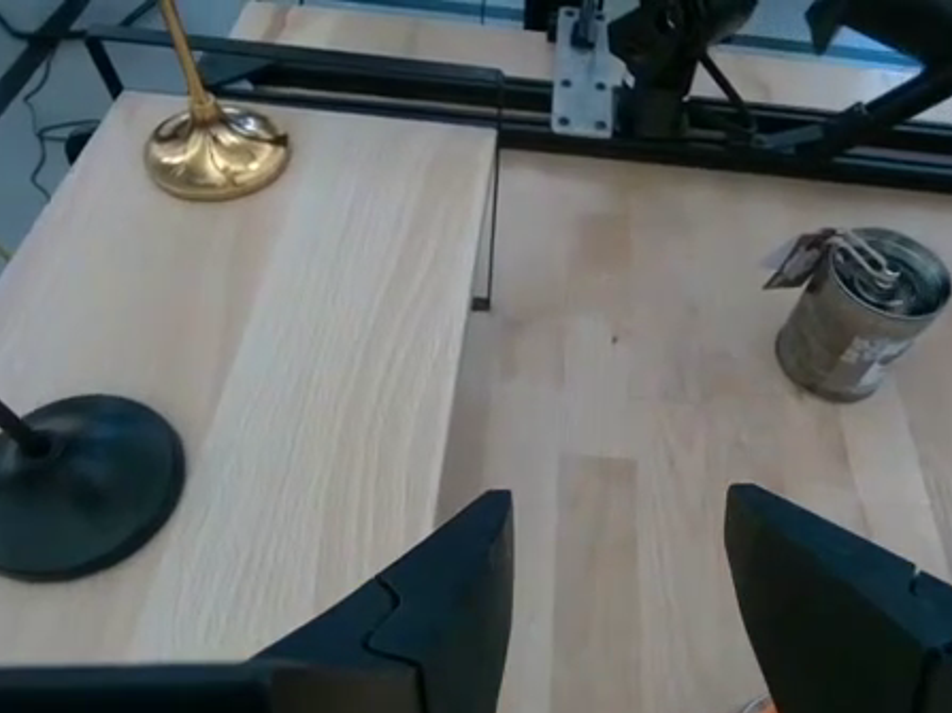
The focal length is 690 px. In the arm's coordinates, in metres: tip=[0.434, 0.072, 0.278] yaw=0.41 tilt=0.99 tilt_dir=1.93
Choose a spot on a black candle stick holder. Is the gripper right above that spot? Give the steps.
Black candle stick holder: pixel (69, 492)
Going straight down, the gripper lands: below the picture
Offset right in the picture ≈ -0.159 m
Offset up in the picture ≈ 0.055 m
Picture right, in the arm's axes = (cos(yaw), sin(yaw)) = (cos(0.41), sin(0.41)) = (0.917, 0.399)
Picture up, in the arm's axes = (-sin(yaw), cos(yaw)) = (-0.399, 0.917)
Move = offset right × picture right + offset up × picture up = -0.159 × (0.917, 0.399) + 0.055 × (-0.399, 0.917) = (-0.168, -0.013) m
New position = tip + move = (0.434, 0.072) + (-0.168, -0.013) = (0.266, 0.059) m
Distance to move = √((-0.168)² + (-0.013)²) = 0.169 m
Lined up (within 0.02 m)? 0.169 ≥ 0.02, so no
